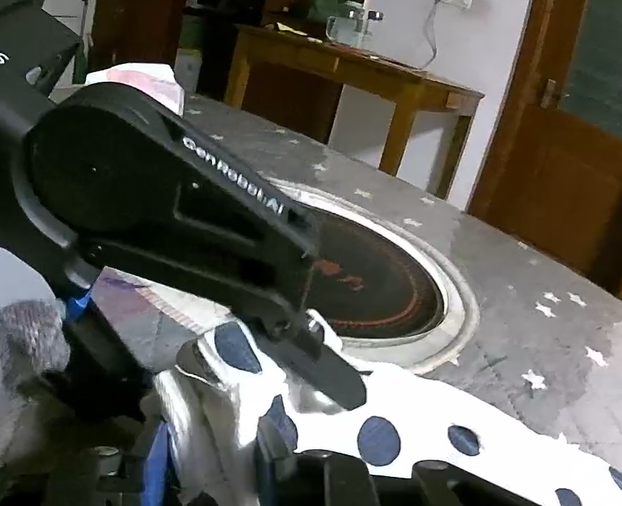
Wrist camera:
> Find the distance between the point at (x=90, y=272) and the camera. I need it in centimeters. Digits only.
15.3
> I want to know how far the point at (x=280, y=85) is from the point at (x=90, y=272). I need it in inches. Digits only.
111.8
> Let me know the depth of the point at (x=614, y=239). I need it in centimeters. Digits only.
215.8
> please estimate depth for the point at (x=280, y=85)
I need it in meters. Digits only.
2.834
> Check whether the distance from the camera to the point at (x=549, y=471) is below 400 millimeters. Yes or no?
yes
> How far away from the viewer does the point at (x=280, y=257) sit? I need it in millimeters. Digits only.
150
